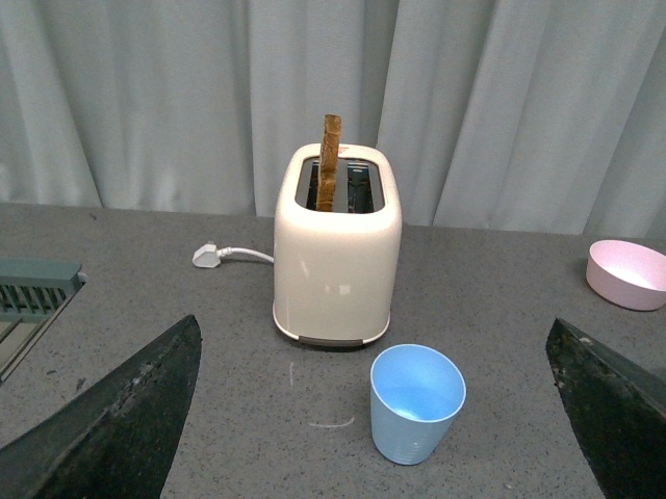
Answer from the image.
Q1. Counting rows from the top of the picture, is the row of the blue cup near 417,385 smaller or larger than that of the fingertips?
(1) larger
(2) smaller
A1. 1

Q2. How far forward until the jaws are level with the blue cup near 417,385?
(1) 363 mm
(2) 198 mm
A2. 2

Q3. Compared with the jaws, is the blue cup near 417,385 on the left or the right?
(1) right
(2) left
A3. 1

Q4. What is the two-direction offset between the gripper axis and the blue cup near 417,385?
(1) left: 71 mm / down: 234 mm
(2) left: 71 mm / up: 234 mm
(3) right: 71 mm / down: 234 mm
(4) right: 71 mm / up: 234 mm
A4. 3

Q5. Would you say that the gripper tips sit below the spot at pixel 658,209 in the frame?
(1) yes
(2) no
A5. 1

